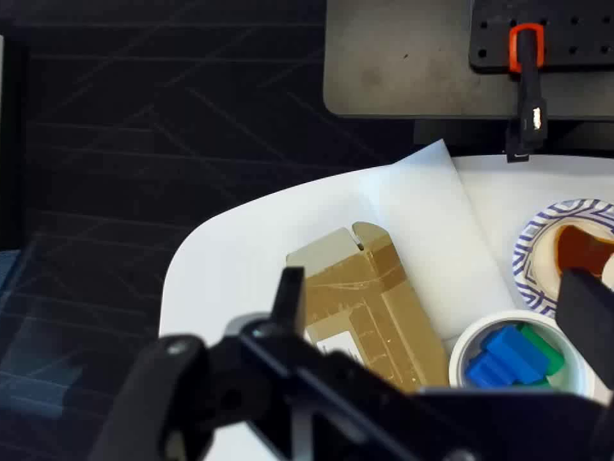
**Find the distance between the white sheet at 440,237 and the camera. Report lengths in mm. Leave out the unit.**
582

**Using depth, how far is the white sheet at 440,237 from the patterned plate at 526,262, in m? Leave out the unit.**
0.105

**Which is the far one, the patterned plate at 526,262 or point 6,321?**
point 6,321

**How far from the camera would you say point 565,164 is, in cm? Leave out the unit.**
54.2

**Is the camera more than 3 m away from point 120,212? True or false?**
false

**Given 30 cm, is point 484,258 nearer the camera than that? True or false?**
false

